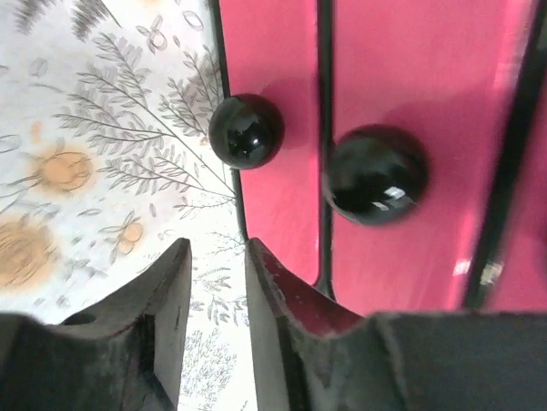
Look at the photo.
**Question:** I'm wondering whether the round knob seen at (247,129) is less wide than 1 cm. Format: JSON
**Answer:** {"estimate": false}

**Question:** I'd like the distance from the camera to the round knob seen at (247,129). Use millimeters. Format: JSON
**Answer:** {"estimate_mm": 149}

